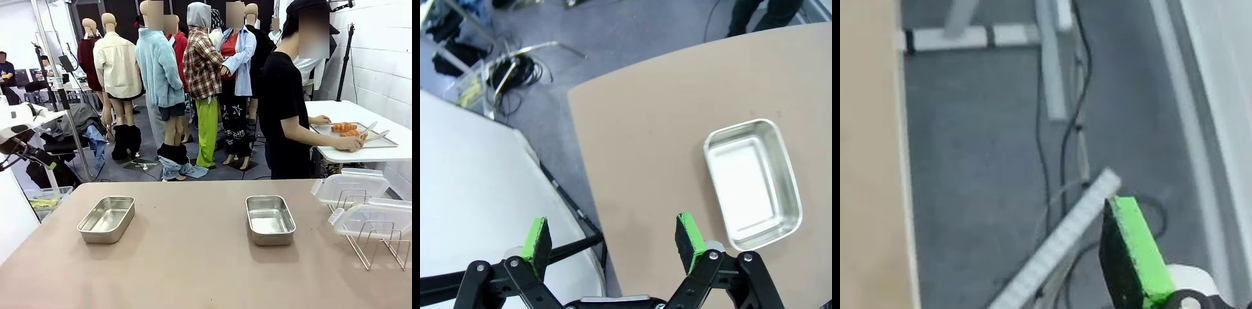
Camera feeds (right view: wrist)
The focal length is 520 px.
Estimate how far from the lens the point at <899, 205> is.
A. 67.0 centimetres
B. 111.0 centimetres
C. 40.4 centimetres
C

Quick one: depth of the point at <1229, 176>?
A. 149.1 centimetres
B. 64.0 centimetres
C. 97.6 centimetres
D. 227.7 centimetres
A

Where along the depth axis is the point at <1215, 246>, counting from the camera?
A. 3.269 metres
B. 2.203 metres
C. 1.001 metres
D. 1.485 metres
D

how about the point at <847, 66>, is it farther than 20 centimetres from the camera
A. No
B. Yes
B

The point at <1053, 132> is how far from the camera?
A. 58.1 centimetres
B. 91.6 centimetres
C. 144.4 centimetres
C

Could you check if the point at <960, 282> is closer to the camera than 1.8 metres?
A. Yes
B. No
A

